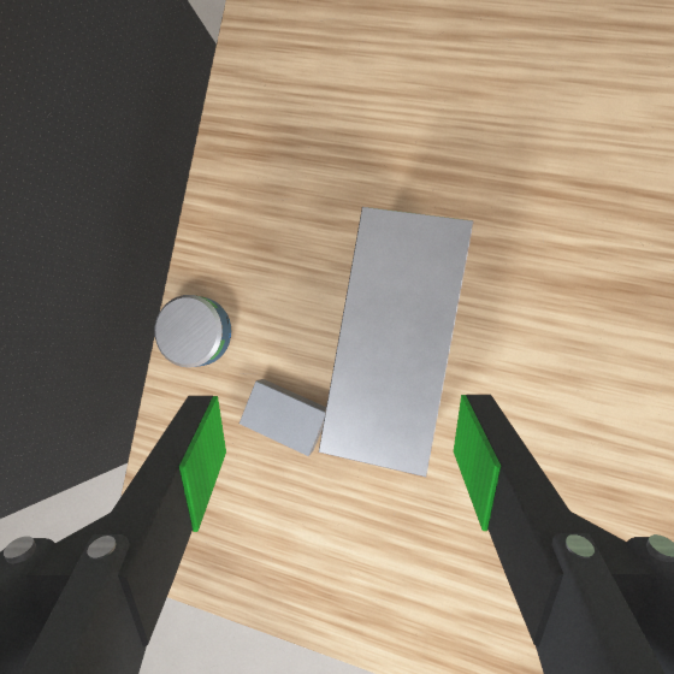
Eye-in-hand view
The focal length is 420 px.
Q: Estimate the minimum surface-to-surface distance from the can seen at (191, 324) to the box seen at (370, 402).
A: About 6 inches
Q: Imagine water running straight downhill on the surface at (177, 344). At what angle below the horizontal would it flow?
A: About 0°
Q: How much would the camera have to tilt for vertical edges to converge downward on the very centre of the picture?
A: About 10°
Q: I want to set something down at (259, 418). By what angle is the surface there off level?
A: About 0°
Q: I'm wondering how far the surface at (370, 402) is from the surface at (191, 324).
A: About 10 inches
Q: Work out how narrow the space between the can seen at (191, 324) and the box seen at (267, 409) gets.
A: About 2 inches
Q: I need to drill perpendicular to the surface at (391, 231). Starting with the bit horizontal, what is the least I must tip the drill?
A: About 90°
